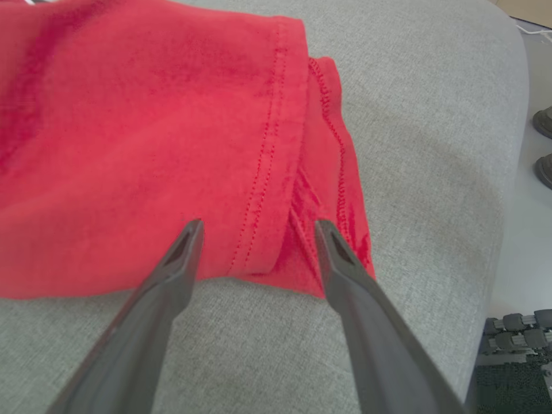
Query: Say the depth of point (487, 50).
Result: 291 mm.
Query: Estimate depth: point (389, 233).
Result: 179 mm.
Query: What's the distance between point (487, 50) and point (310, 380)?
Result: 353 mm.
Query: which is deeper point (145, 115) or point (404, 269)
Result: Point (404, 269).
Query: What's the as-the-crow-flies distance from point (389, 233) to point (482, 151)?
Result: 129 mm.
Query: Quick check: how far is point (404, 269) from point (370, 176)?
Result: 65 mm.
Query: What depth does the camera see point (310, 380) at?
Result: 133 mm.
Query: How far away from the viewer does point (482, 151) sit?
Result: 235 mm.
